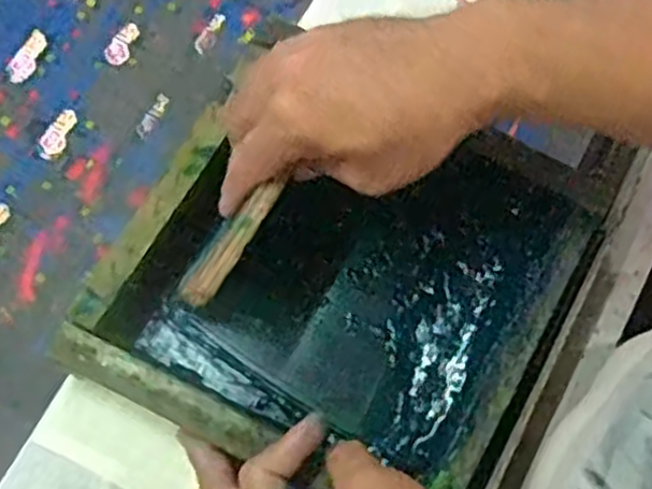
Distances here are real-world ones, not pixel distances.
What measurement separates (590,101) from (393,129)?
0.307 ft

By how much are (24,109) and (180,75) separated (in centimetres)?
10.7

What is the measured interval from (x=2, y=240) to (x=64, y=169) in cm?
6.1

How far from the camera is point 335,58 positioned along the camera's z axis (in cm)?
37.6

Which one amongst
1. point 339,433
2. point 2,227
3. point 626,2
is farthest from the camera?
point 2,227

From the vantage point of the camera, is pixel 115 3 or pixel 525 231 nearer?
pixel 525 231

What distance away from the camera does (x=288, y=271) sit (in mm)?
514

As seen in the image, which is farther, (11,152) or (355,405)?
(11,152)

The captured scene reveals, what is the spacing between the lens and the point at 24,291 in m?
0.52

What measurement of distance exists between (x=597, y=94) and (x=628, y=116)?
0.82 inches

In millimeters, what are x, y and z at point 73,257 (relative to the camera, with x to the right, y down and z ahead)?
(-162, 9, 523)

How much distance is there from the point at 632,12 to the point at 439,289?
21.2 centimetres

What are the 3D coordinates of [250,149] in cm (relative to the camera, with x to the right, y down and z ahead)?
(-3.7, -4.7, 39.5)

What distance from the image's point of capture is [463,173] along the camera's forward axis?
1.625 feet

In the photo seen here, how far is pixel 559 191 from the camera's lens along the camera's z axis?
18.67 inches

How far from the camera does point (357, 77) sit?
0.37 meters

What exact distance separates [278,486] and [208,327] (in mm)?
136

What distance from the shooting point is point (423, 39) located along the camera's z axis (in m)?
0.37

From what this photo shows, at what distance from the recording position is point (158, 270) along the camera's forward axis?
1.658 ft

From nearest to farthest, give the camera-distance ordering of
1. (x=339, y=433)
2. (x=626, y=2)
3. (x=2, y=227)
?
(x=626, y=2) → (x=339, y=433) → (x=2, y=227)

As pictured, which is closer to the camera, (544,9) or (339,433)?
(544,9)

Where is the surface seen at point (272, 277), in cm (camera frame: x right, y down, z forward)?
(-3.4, 2.2, 51.4)

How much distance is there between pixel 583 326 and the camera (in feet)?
1.64
